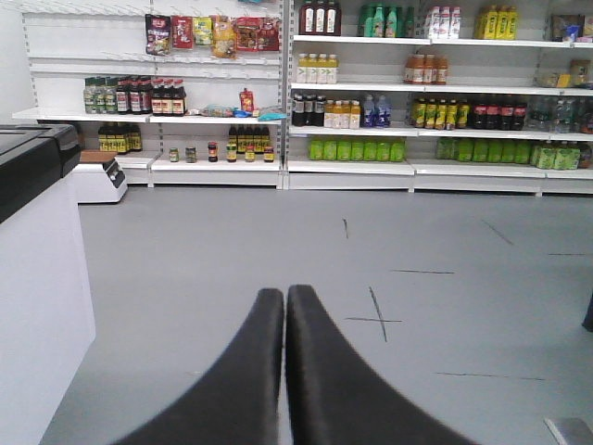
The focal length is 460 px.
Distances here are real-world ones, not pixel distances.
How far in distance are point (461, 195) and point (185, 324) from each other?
224.8 centimetres

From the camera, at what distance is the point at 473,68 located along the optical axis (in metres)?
3.32

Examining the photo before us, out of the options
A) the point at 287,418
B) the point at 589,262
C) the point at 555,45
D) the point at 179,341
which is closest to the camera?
the point at 287,418

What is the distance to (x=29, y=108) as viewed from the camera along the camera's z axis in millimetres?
3396

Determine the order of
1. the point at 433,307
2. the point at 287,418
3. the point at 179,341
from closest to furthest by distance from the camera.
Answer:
the point at 287,418, the point at 179,341, the point at 433,307

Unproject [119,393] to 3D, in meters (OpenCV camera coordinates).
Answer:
(-0.491, 0.558, 1.362)

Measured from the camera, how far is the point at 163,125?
3.42m

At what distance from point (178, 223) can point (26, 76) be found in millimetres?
1795

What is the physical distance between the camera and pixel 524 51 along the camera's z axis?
327.4 cm

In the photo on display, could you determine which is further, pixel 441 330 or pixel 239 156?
pixel 239 156

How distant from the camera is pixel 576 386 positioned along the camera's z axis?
144.3 cm

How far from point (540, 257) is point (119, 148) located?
2.75 meters

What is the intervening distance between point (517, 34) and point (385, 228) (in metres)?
1.81

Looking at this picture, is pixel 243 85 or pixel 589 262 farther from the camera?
pixel 243 85

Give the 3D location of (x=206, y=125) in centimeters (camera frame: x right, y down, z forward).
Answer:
(-59.3, -59.0, 342.4)

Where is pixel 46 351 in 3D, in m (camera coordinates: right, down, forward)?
(-0.430, 0.266, 0.833)

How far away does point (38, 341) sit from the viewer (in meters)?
0.80

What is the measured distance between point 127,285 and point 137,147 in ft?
5.74

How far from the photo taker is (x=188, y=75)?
10.877 feet

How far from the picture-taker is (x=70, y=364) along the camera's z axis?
0.94 meters

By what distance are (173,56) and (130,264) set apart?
5.739 feet

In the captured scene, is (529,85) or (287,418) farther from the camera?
(529,85)

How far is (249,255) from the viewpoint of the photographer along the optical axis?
222.5 centimetres
